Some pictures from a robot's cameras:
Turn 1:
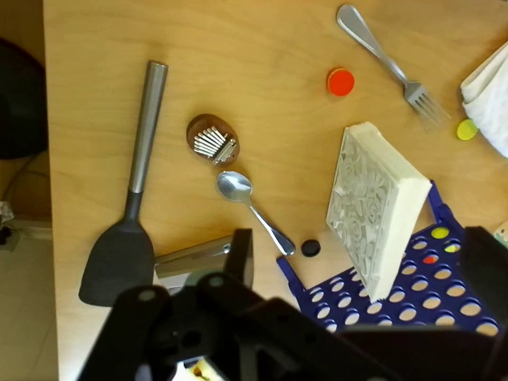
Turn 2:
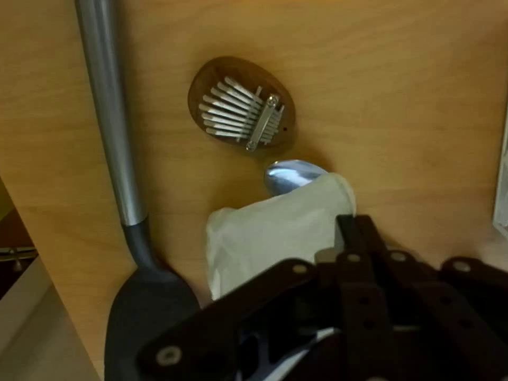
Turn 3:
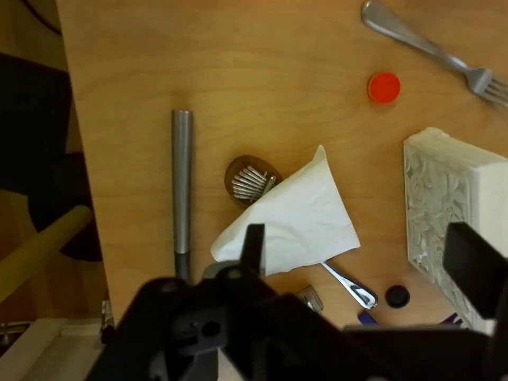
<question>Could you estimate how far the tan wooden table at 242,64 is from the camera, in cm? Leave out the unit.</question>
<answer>41.3</answer>
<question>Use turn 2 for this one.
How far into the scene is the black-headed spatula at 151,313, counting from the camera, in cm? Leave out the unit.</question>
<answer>35.0</answer>
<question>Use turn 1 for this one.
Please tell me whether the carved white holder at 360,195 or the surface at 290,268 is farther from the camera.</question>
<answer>surface at 290,268</answer>
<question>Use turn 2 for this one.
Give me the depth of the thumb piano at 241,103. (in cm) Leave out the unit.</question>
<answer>23.9</answer>
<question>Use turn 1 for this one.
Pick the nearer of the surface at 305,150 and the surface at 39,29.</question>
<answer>surface at 305,150</answer>
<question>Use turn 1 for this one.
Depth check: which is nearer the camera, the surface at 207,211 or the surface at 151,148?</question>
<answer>surface at 151,148</answer>
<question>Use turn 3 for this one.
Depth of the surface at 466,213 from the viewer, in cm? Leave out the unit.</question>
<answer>30.1</answer>
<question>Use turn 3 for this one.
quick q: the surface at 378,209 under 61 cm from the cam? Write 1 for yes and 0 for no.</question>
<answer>1</answer>
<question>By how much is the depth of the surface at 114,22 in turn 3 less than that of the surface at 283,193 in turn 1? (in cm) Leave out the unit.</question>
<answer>15.8</answer>
